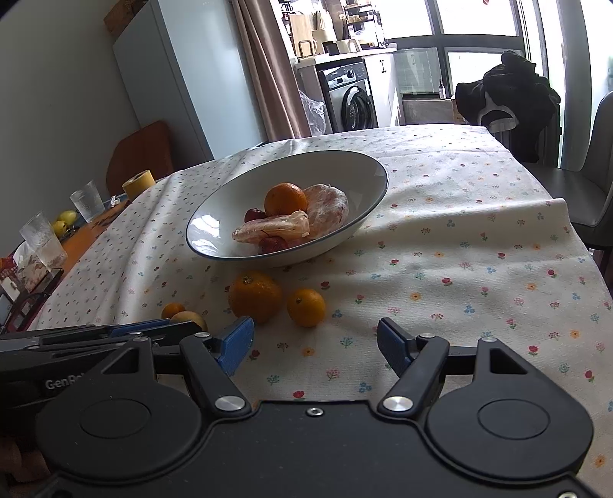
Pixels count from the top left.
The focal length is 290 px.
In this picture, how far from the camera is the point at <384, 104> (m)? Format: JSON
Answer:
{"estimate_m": 2.149}
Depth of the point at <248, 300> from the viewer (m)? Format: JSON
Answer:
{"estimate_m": 0.187}
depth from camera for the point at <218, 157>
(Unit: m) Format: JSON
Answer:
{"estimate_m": 1.080}
